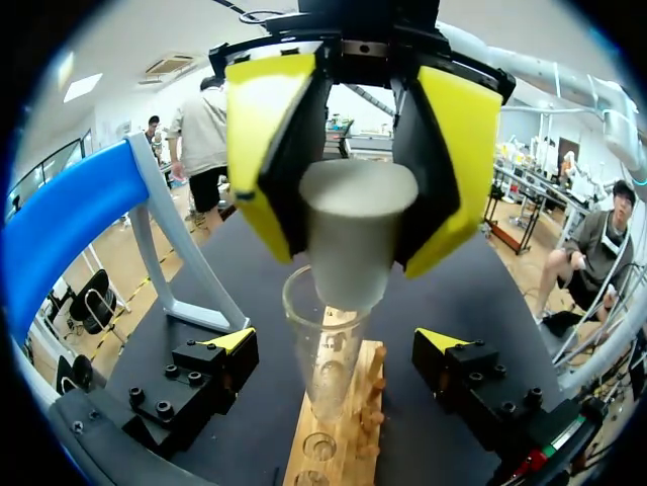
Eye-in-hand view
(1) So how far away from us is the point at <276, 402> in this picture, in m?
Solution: about 0.194 m
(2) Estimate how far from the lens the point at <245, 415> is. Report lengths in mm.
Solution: about 175 mm
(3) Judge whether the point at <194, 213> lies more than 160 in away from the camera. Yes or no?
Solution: no
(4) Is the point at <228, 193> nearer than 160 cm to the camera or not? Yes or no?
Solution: no
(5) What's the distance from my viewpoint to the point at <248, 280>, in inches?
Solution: about 13.9 in
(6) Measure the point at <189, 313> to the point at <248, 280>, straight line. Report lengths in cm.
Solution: about 12.0 cm
